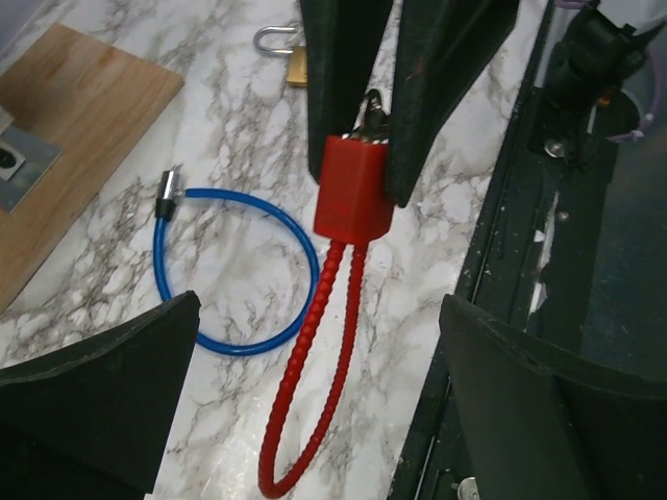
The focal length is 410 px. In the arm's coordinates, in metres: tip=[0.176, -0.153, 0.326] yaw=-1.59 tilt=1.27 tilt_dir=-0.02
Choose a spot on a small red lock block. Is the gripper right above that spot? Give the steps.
Small red lock block: pixel (352, 214)
Where the gripper would land: (318, 306)
Gap right in the picture ~ 0.011 m
Gap up in the picture ~ 0.016 m
Picture right, in the arm's axes = (cos(yaw), sin(yaw)) = (cos(-1.59), sin(-1.59)) = (-0.019, -1.000)
Picture up, in the arm's axes = (-sin(yaw), cos(yaw)) = (1.000, -0.019)
Move = gap right * picture right + gap up * picture up = 0.011 * (-0.019, -1.000) + 0.016 * (1.000, -0.019) = (0.016, -0.011) m
Goal = tip + move = (0.176, -0.153) + (0.016, -0.011) = (0.192, -0.164) m
Length of the move = sqrt(0.016**2 + (-0.011)**2) = 0.019 m
Lined up (within 0.02 m)? 0.019 < 0.02, so yes
